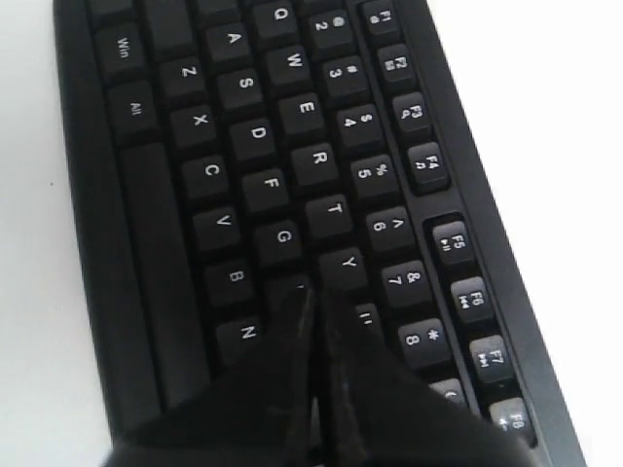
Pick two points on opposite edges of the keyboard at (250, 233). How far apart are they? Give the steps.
Physical span: about 14.6 cm
Edge pixels: (78, 233), (504, 233)
Span in pixels = 504 - 78 = 426 px
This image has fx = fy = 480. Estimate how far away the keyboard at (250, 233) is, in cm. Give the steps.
Depth = focal length * physical span / span in pixels = 480 * 14.6 / 426 = 16.5 cm
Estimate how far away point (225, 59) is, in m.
0.173
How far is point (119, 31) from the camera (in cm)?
17.7
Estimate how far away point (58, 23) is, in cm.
18.2
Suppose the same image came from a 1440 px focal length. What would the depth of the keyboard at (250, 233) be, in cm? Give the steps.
Depth = focal length * physical span / span in pixels = 1440 * 14.6 / 426 = 49.4 cm
